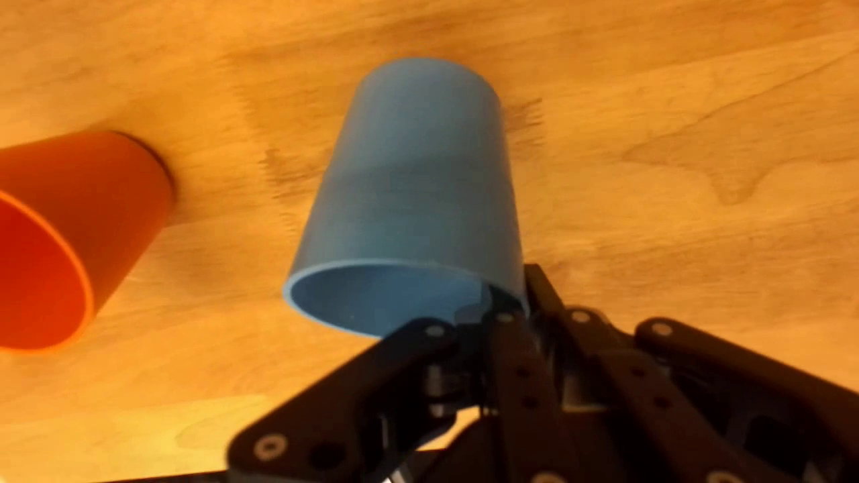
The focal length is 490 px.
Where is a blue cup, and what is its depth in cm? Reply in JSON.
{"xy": [415, 180], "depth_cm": 13.6}
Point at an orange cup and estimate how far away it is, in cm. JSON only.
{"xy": [111, 194], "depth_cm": 20.2}
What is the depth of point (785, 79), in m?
0.21
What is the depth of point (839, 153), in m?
0.22
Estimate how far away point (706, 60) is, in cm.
20.5
